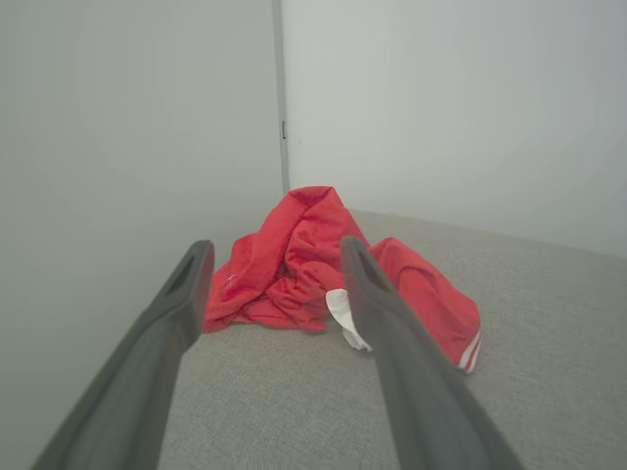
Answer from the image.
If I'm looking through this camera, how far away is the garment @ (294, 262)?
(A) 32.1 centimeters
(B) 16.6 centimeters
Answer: A
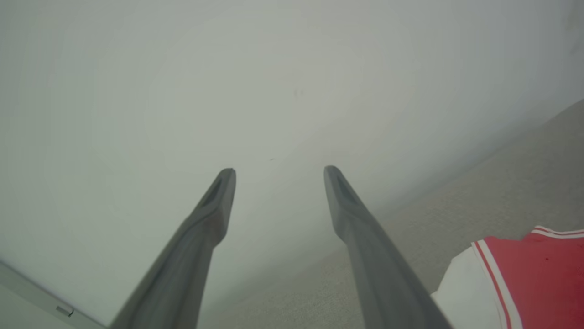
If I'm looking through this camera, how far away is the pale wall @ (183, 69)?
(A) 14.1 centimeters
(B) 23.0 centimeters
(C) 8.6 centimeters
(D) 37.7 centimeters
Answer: D
